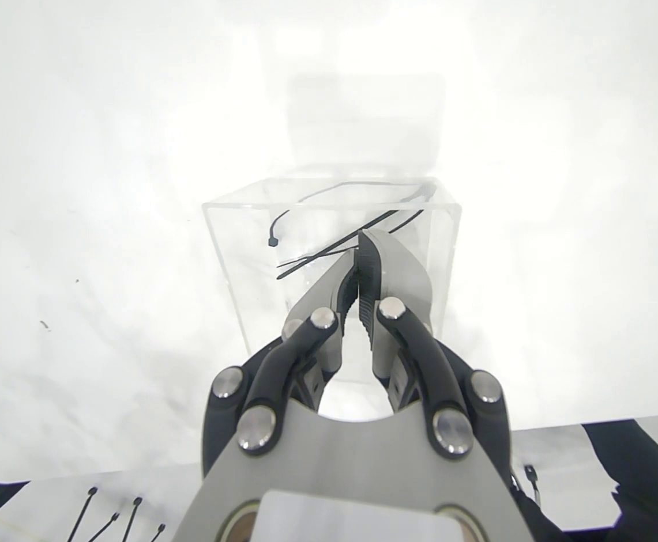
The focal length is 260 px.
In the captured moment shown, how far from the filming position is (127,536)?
9.375 ft

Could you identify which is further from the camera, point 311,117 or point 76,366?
point 76,366

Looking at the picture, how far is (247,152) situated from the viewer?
5.01 inches

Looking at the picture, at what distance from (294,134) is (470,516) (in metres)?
0.136

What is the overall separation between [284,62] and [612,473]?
1107 millimetres

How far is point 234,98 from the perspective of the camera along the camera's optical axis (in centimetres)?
11.5

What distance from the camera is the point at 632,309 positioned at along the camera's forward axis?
0.122 meters

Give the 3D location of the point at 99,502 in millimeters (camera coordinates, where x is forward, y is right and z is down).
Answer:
(2813, -2071, 2098)

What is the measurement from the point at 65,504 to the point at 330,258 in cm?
431.6

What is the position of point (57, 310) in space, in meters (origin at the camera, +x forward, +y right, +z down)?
(0.232, -0.211, 0.028)

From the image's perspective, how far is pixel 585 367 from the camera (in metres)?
0.147

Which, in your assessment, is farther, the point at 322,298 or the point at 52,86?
the point at 52,86

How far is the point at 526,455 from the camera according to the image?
1.263 m

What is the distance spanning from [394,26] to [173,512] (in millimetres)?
3647

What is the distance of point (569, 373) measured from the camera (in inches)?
5.99

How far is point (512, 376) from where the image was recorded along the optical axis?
6.45 inches

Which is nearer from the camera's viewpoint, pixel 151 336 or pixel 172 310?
pixel 172 310
